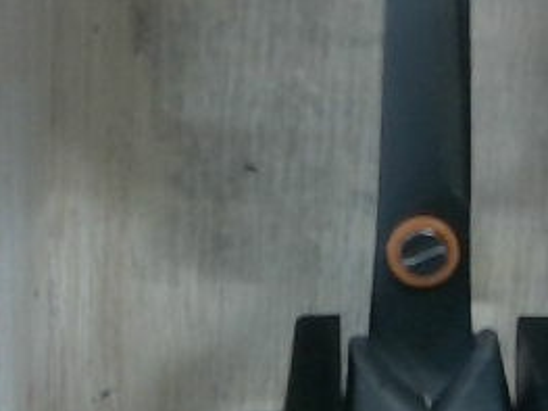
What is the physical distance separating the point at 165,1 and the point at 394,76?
4.9cm

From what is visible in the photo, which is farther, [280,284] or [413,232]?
[280,284]

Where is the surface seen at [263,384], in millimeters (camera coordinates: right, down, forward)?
(-2, 33, 184)

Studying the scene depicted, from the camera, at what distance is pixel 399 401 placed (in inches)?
5.71

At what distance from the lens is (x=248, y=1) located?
166mm

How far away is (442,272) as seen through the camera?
142 millimetres

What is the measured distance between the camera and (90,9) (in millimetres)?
168

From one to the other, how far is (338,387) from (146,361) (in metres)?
0.055

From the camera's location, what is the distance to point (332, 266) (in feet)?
0.581

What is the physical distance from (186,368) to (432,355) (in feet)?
0.180

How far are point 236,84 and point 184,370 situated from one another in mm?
54

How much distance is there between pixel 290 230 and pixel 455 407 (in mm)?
47

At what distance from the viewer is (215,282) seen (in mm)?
179

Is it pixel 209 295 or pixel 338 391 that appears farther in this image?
pixel 209 295

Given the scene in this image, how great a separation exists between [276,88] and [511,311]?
58 mm

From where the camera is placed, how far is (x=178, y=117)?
17.2cm

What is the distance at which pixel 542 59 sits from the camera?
162 millimetres

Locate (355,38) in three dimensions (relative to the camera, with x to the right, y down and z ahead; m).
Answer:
(0.014, -0.029, 0.166)

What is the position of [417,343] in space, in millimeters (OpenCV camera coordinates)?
(22, 21, 146)

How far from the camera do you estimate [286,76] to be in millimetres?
169

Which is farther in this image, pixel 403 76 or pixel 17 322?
pixel 17 322
